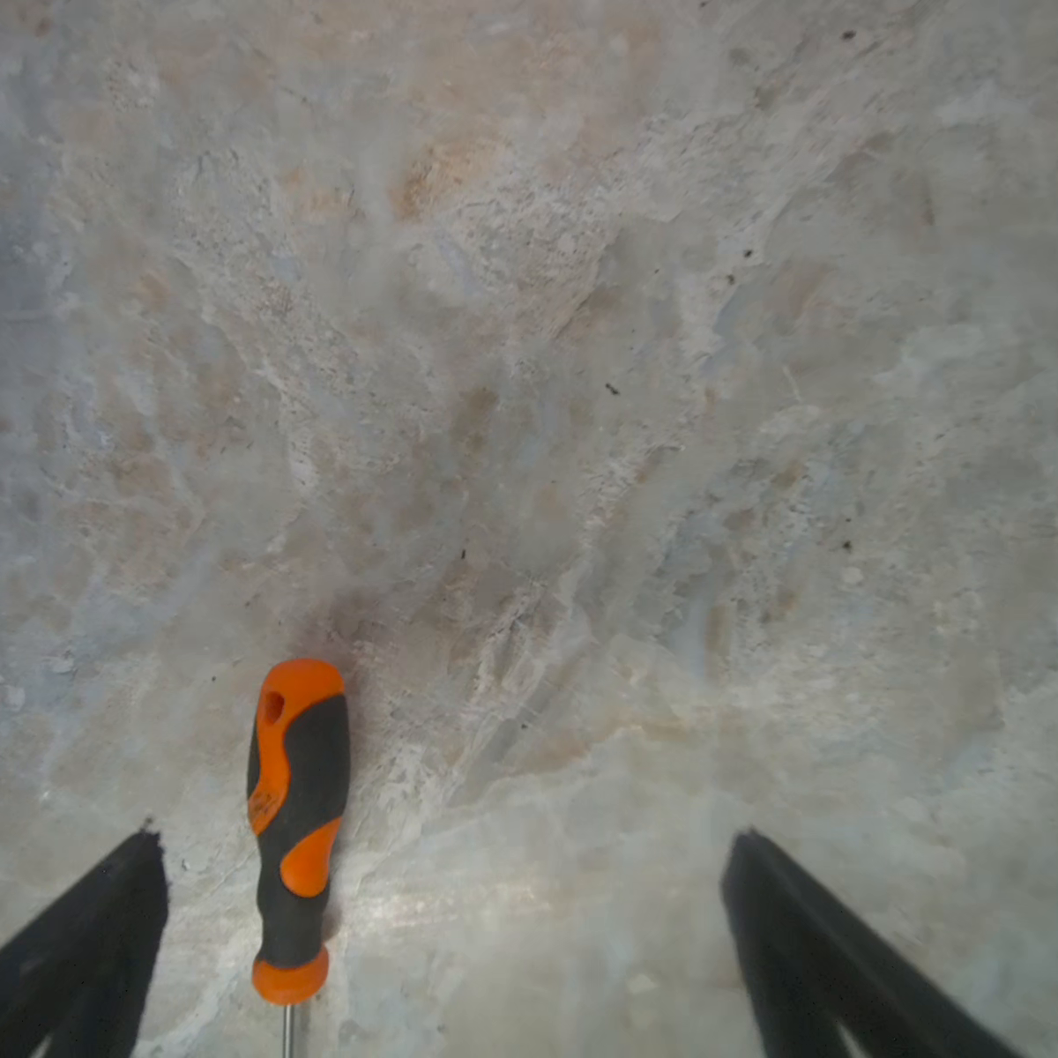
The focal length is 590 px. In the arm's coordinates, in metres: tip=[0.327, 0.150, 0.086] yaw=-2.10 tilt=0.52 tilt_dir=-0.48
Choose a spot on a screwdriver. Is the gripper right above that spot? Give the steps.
Screwdriver: at (301, 733)
Spot straight below the gripper: (455, 730)
Offset right in the image ≈ -0.037 m
Offset up in the image ≈ 0.006 m
Image right, in the arm's axes = (cos(yaw), sin(yaw)) = (cos(-2.10), sin(-2.10)) = (-0.505, -0.863)
Image up, in the arm's axes = (-sin(yaw), cos(yaw)) = (0.863, -0.505)
Move = offset right × image right + offset up × image up = -0.037 × (-0.505, -0.863) + 0.006 × (0.863, -0.505) = (0.024, 0.029) m
Goal = tip + move = (0.327, 0.150) + (0.024, 0.029) = (0.351, 0.179) m
Length of the move = √(0.024² + 0.029²) = 0.038 m
Lined up (within 0.02 m)? 0.038 ≥ 0.02, so no
